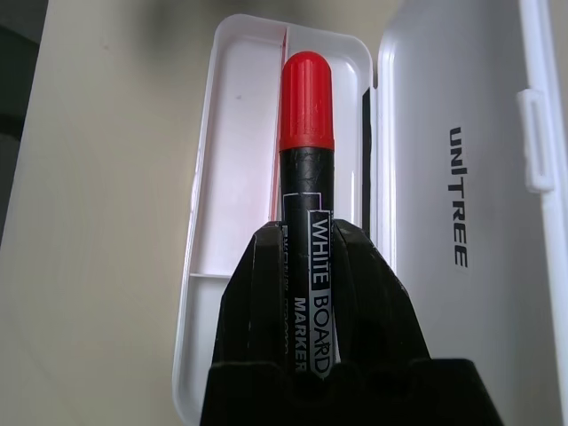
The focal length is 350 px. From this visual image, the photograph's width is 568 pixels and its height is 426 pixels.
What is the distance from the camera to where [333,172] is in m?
0.110

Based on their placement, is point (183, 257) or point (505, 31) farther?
point (183, 257)

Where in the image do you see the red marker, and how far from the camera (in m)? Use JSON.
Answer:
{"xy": [306, 98], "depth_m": 0.107}

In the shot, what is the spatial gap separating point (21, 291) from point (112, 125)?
0.281 feet

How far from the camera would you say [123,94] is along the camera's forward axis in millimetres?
176

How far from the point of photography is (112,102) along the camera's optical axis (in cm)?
17.4

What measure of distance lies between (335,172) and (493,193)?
0.274ft

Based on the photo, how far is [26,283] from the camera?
0.152m

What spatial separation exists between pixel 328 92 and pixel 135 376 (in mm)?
142

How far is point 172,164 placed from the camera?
17.4 centimetres

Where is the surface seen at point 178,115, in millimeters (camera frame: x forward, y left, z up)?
(179, 51, 50)

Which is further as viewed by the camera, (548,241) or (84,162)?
(84,162)

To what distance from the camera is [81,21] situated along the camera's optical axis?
0.178 metres

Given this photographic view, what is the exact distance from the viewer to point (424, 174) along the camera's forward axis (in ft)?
0.497

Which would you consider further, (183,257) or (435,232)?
(183,257)

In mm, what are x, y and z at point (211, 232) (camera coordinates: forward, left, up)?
(168, 32, -9)

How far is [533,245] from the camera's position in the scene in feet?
0.304

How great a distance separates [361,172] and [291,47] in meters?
0.082
